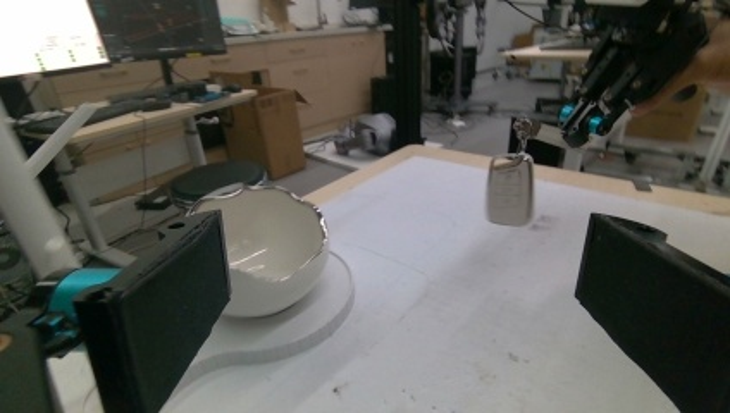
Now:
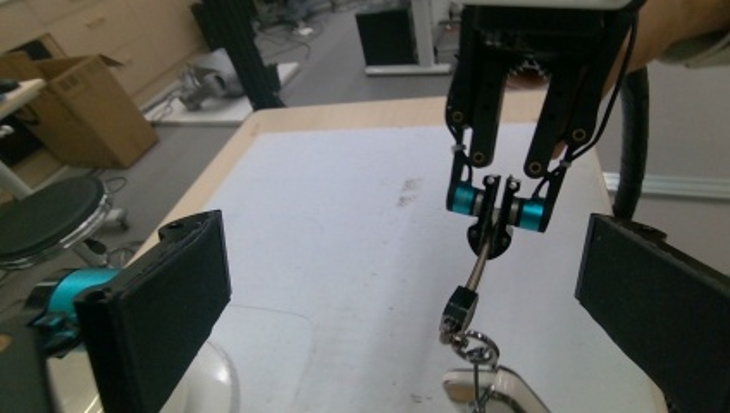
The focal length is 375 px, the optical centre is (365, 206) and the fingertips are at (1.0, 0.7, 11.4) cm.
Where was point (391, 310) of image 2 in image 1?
[505, 293]
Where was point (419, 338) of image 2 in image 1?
[525, 317]
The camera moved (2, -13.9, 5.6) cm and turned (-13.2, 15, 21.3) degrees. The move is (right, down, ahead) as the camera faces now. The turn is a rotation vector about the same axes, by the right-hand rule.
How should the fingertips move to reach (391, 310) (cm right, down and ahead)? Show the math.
In image 1: (505, 293)
Lens distortion: small
Without the rotation = (505, 293) rotated by (13.2, -15, -21.3) degrees = (406, 169)
Shift in y = 169 − 310 = -141 px
Pixels from centre = 169 − 206 = -37 px
Depth = (focal length × move down − pixels from centre × move ahead) / shift = (375 × (-13.9) − (-37) × 5.6) / (-141) = (-5212.5 − (-207.2)) / (-141) = -5005.3 / (-141) = 35.5 cm
Right of the camera = (x − centre x) × depth / focal length = (391 − 365) × 35.5 / 375 = 2.5 cm
Down from the camera = (y − centre y) × depth / focal length = (310 − 206) × 35.5 / 375 = 9.8 cm
Offset = (right, down, depth) − fingertips = (2.5, 9.8, 35.5) − (1.0, 0.7, 11.4) = (1.5, 9.1, 24.1) cm
Is that point where the fingertips would close? no
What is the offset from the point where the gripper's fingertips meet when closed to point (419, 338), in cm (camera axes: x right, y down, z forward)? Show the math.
In image 1: (525, 317)
Lens distortion: small
Without the rotation = (525, 317) rotated by (13.2, -15, -21.3) degrees = (428, 183)
Shift in y = 183 − 338 = -155 px
Pixels from centre = 183 − 206 = -23 px
Depth = (focal length × move down − pixels from centre × move ahead) / shift = (375 × (-13.9) − (-23) × 5.6) / (-155) = (-5212.5 − (-128.8)) / (-155) = -5083.7 / (-155) = 32.8 cm
Right of the camera = (x − centre x) × depth / focal length = (419 − 365) × 32.8 / 375 = 4.7 cm
Down from the camera = (y − centre y) × depth / focal length = (338 − 206) × 32.8 / 375 = 11.5 cm
Offset = (right, down, depth) − fingertips = (4.7, 11.5, 32.8) − (1.0, 0.7, 11.4) = (3.7, 10.8, 21.4) cm
Is that point where the fingertips would close? no
